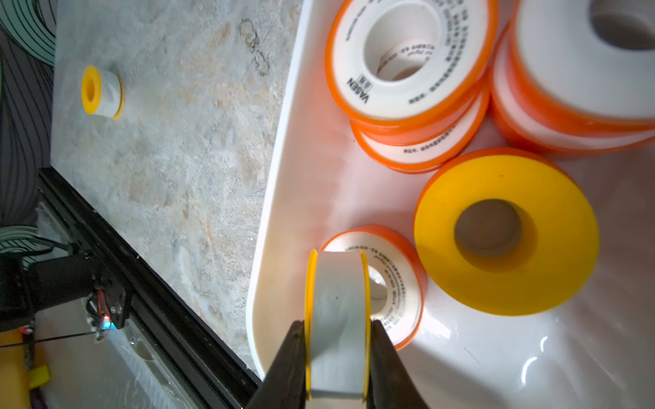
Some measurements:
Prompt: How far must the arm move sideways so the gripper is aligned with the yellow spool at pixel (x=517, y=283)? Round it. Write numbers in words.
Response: right: three inches

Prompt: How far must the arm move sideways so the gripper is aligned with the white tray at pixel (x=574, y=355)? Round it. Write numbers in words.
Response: right: five inches

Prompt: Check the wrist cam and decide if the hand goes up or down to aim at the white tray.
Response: down

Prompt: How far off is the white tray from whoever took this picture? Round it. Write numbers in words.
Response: five inches

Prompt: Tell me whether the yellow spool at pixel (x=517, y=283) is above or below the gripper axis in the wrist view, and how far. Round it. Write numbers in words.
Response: up: one inch

